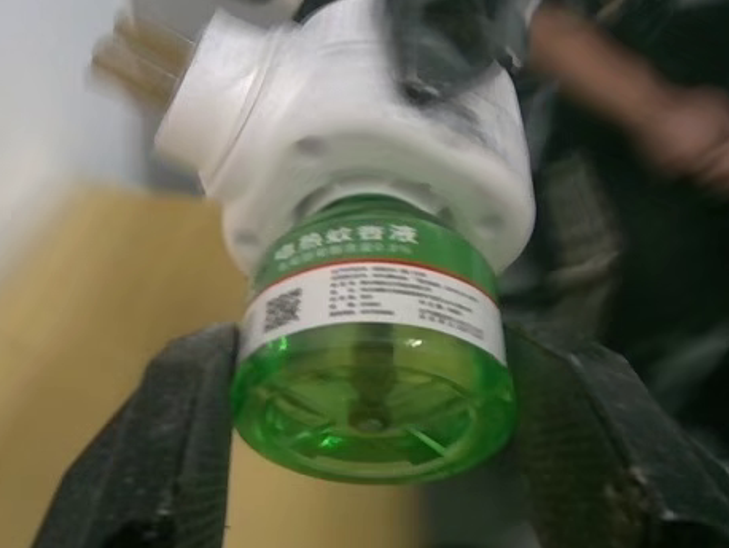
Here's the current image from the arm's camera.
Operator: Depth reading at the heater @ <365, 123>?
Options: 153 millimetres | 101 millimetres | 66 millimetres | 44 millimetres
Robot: 101 millimetres
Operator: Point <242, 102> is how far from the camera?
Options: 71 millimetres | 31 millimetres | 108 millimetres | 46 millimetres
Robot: 108 millimetres
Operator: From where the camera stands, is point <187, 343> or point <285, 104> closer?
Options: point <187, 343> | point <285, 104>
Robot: point <187, 343>
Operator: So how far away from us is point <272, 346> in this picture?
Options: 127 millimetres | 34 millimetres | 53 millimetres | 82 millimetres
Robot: 82 millimetres
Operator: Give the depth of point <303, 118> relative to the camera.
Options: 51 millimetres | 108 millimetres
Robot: 108 millimetres
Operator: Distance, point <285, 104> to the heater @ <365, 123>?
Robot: 16 millimetres
